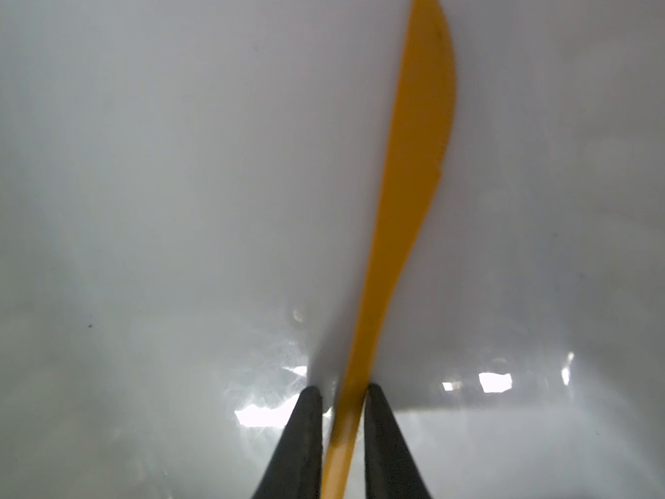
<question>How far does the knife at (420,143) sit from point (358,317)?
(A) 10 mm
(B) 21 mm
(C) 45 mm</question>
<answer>(C) 45 mm</answer>
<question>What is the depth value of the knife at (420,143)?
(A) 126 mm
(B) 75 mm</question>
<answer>(B) 75 mm</answer>
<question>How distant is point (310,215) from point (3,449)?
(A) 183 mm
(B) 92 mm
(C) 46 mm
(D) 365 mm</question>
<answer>(B) 92 mm</answer>
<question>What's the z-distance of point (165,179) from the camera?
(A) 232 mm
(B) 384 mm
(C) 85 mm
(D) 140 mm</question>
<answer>(C) 85 mm</answer>
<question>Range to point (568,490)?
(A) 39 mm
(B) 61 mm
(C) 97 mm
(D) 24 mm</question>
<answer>(C) 97 mm</answer>
